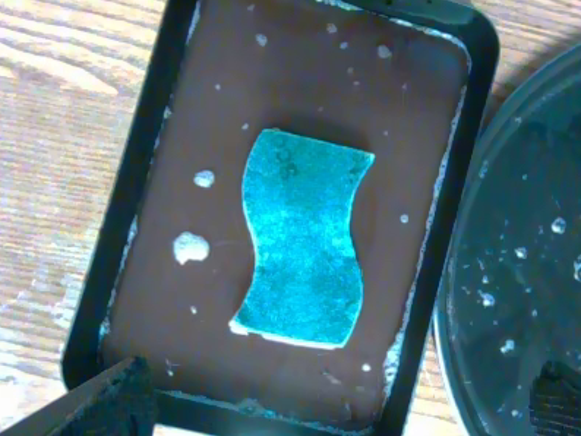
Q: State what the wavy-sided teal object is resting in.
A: The wavy-sided teal object is resting in a dark rectangular tray.
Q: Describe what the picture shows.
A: A teal, wavy-sided sponge lies in a dark rectangular tray with whitish spots, beside a dark round dish on a light wood-grain surface, with dark gripper parts at the lower corners.
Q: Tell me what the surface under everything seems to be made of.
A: It seems to be made of wood, or something with a wood-grain finish.
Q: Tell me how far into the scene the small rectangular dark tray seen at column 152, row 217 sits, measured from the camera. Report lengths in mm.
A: 292 millimeters
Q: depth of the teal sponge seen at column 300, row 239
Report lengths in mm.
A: 282 millimeters
